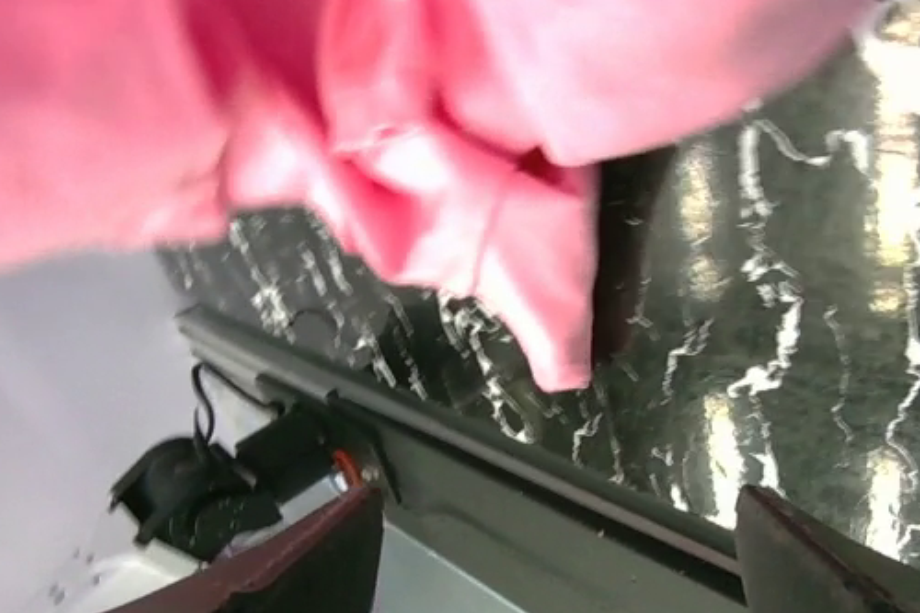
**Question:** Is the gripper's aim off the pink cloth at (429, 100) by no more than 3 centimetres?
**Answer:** No.

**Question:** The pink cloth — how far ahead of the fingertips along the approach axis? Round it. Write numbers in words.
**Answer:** Thirteen centimetres.

